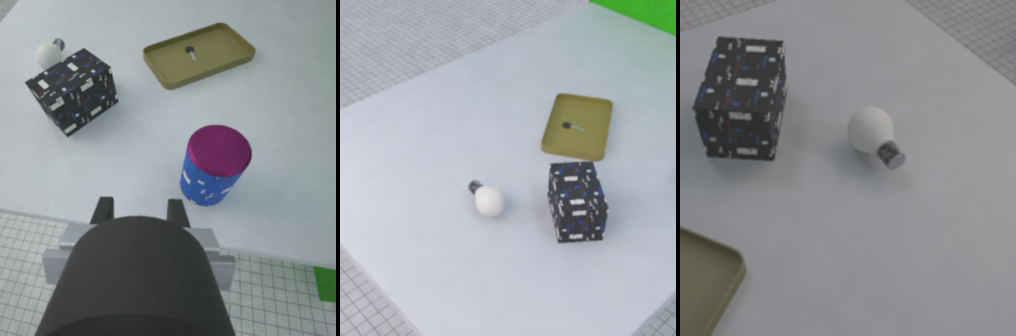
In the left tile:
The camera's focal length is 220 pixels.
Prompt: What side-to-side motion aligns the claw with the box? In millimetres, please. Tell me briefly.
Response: Something like 114 millimeters to the left.

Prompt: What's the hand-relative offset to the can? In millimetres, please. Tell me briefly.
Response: Travel 81 millimeters to the right, 8 millimeters up and 82 millimeters forward.

